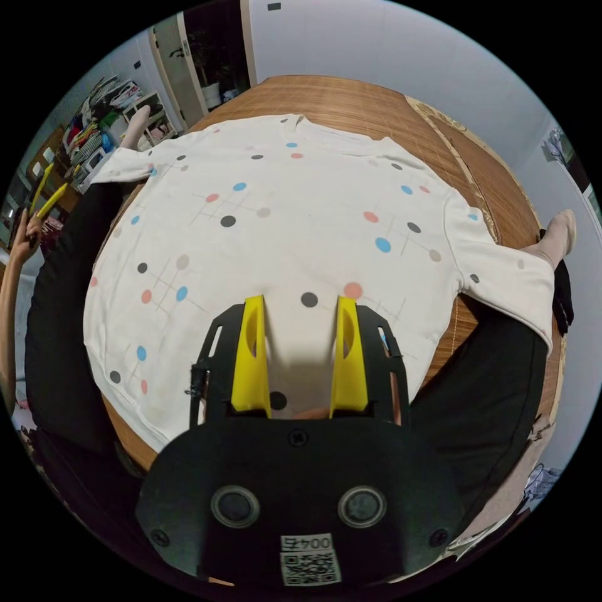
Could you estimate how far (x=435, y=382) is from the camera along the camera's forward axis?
0.644 feet

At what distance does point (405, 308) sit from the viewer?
203 millimetres

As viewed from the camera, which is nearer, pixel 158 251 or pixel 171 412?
pixel 171 412

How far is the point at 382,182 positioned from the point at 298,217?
180 mm

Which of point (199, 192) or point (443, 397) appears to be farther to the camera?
point (199, 192)

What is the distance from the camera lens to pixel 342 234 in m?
0.23

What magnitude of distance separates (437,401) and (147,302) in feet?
1.46

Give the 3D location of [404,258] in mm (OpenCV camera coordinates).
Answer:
(141, -67, 218)

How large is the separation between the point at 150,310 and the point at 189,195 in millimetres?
216

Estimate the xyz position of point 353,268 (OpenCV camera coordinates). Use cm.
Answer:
(6.4, -4.7, 21.6)

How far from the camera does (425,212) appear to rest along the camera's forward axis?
0.24 meters

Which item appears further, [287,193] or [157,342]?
[287,193]

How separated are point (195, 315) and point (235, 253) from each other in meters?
0.10

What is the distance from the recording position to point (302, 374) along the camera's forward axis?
190 mm

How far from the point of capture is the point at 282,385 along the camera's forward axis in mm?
187

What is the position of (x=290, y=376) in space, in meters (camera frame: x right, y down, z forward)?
(-0.014, 0.080, 0.189)

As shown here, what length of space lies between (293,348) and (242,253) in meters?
0.14

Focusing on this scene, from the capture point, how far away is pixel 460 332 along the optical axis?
0.21 metres

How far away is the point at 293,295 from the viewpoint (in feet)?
0.69

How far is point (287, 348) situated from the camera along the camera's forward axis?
0.20 meters

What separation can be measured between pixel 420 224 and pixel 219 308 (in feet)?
1.07
